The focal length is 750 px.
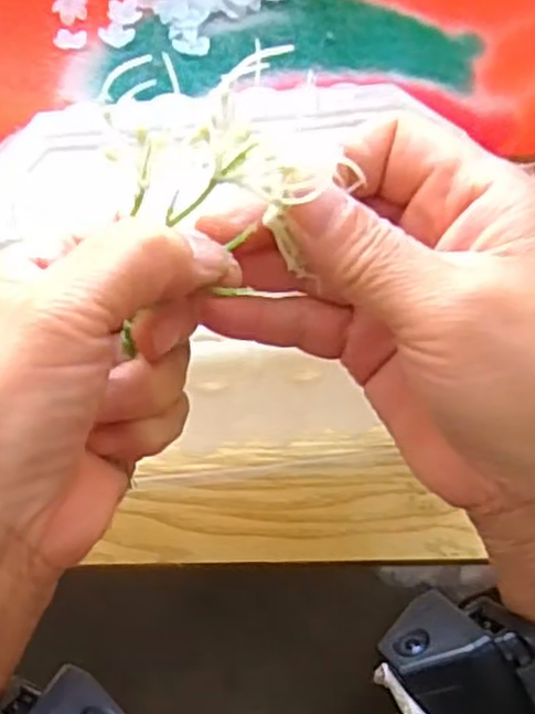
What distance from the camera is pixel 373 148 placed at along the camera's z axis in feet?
0.777

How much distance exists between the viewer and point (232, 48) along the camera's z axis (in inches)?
16.73

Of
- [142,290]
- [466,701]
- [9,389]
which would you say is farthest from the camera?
[466,701]

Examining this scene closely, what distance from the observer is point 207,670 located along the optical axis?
67.3cm

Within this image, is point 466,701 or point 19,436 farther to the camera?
point 466,701

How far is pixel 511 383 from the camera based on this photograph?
201 mm

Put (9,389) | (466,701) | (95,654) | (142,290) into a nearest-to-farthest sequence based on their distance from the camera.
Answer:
(9,389) < (142,290) < (466,701) < (95,654)

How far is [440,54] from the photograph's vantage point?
44.3 centimetres

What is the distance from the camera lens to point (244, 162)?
0.710 feet

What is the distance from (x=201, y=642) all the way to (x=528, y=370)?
22.09 inches

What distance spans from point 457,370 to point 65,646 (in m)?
0.577

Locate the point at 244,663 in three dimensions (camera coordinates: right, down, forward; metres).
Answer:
(-0.021, 0.289, 0.674)

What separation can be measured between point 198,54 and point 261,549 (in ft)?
0.819

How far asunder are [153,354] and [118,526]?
0.152m

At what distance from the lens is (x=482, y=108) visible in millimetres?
430

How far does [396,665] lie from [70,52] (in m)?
0.336

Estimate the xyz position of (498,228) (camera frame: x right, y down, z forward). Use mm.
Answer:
(57, -30, 219)

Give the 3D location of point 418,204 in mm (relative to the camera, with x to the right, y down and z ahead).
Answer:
(40, -39, 235)

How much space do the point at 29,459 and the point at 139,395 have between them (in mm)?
46

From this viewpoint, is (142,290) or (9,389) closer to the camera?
(9,389)

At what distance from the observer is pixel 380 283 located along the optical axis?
217 mm

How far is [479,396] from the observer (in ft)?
0.666
